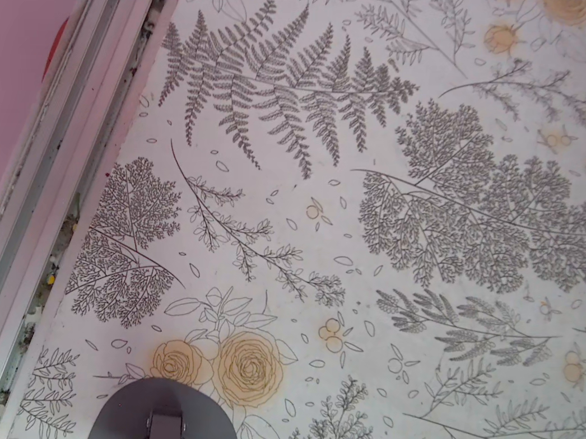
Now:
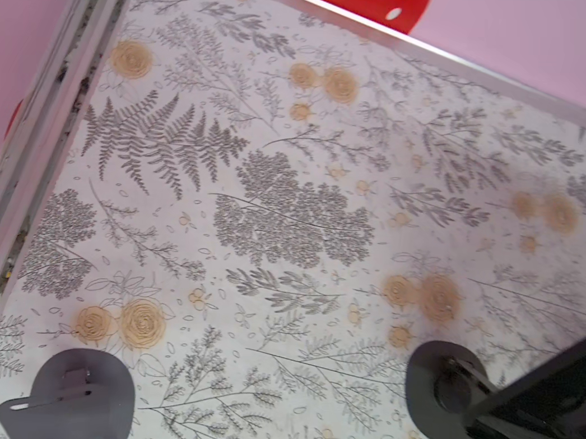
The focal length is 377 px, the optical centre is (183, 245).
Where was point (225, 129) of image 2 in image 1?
[381, 66]
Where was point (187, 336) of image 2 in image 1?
[316, 391]
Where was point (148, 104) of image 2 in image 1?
[260, 23]
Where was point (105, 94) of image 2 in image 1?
[195, 6]
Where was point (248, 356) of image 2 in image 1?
[406, 426]
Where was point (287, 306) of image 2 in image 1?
[469, 351]
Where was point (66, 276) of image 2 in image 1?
[136, 293]
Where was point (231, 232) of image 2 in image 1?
[386, 232]
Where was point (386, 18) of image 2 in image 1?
out of view
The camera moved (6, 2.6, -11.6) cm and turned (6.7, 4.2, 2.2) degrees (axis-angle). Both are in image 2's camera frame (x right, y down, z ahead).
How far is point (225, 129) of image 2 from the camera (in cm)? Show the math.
Same point in image 1: (381, 66)
Lens distortion: small, but non-square pixels can throw off triangulation
Depth by eye ≈ 36.8 cm
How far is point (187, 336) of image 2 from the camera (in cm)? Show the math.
Same point in image 1: (316, 391)
Lens distortion: small, but non-square pixels can throw off triangulation
Depth by eye ≈ 32.4 cm
